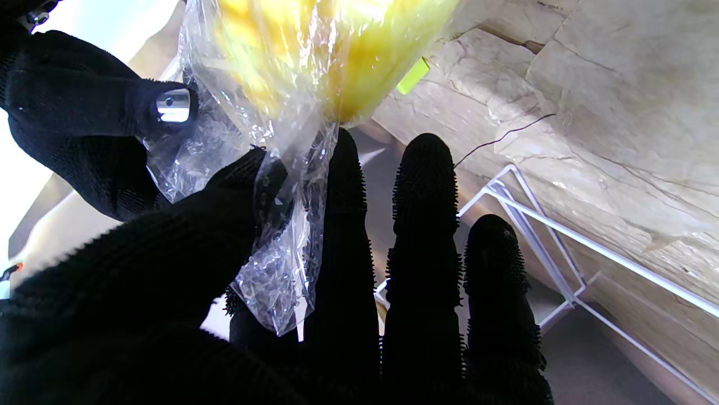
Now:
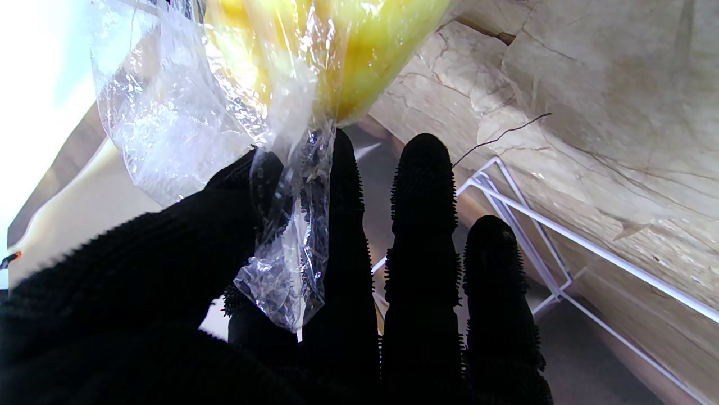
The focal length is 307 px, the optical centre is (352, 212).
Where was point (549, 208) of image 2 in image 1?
[566, 216]
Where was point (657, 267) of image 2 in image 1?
[685, 278]
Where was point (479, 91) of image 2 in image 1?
[498, 100]
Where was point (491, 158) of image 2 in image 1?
[506, 165]
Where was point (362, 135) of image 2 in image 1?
[366, 140]
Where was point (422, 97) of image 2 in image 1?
[432, 104]
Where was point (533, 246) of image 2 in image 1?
[548, 252]
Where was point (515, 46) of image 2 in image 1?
[543, 55]
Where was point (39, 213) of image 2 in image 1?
[39, 224]
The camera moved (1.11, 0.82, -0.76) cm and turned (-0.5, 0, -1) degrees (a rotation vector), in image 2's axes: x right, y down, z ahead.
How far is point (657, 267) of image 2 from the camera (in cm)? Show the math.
In image 1: (685, 278)
Lens distortion: too large to triangulate
Depth by eye ≈ 20.8 cm
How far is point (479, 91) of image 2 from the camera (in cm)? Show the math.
In image 1: (498, 100)
Lens distortion: small
Without the rotation = (498, 100) rotated by (0.5, 0, 1) degrees = (500, 100)
Parallax in x = 500 − 479 = 21 px
Pixels from centre = 500 − 352 = 148 px
Depth = (focal length × move right − pixels from centre × move ahead) ÷ parallax = (307 × 1.11 − 148 × (-0.76)) ÷ 21 = (340.77 − (-112.48)) ÷ 21 = 453.25 ÷ 21 = 21.6 cm
